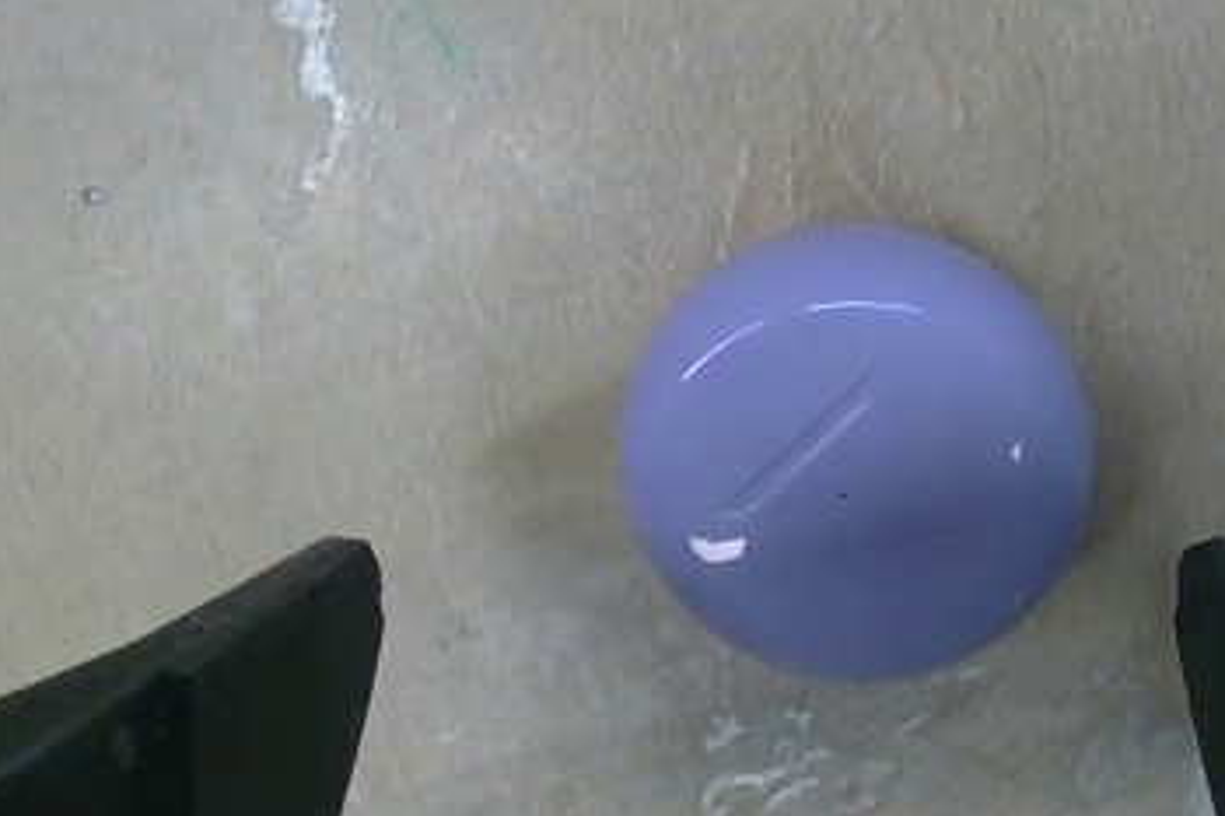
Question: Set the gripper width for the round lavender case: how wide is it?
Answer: 4.7 cm

